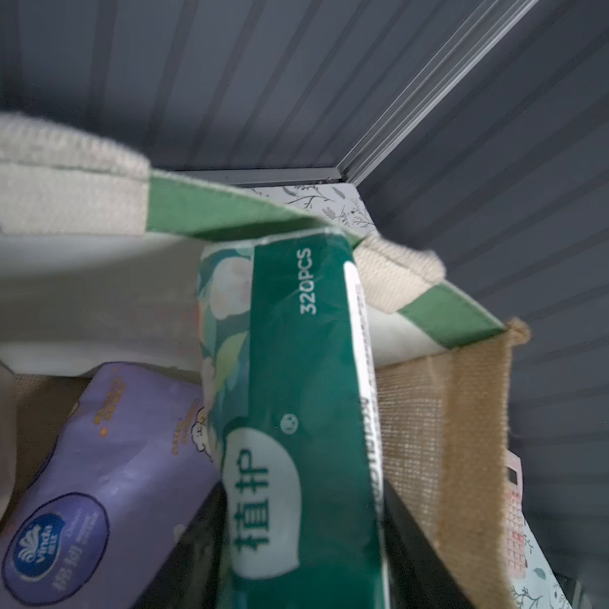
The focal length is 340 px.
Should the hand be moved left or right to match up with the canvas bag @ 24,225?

left

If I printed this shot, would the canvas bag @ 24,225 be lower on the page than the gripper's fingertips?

no

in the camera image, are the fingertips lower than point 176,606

no

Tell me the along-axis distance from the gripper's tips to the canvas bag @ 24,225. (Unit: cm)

approx. 3 cm

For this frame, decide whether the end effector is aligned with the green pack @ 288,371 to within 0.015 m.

no

